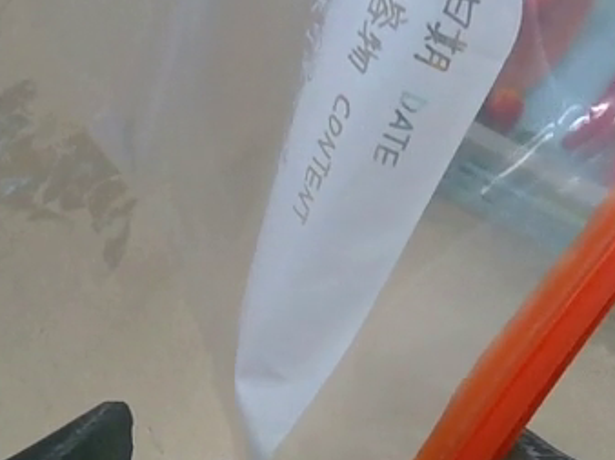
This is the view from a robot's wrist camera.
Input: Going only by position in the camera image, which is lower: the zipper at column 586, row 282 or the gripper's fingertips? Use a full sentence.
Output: In the camera image, the gripper's fingertips appear lower than the zipper at column 586, row 282.
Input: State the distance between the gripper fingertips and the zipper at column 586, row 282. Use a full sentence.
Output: The straight-line distance between the gripper tips and the zipper at column 586, row 282 is 6.7 cm.
